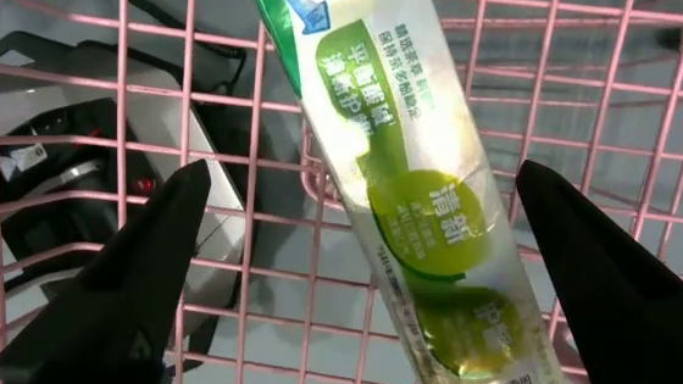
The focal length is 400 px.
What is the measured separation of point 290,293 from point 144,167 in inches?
16.04

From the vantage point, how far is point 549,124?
2.342 ft

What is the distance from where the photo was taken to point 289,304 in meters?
0.85

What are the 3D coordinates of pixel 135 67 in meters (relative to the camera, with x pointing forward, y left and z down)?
(0.553, 0.292, -0.176)

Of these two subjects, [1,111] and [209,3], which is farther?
[209,3]

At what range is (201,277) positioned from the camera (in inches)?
23.40

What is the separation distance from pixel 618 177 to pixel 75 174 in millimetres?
909

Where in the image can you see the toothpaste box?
(411, 213)

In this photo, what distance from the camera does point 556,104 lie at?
0.70 meters

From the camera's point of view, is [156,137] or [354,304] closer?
[156,137]

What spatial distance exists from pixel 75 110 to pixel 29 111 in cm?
5.6

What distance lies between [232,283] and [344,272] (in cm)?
28.2

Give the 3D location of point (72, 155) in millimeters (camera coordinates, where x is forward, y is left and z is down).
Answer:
(608, 423, -57)

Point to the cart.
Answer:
(625,152)

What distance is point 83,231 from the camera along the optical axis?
0.65 metres

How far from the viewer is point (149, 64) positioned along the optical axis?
1.831 ft

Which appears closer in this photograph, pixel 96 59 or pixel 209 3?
pixel 96 59

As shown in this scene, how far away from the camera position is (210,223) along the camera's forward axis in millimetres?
578

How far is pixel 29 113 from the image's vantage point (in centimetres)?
56.3
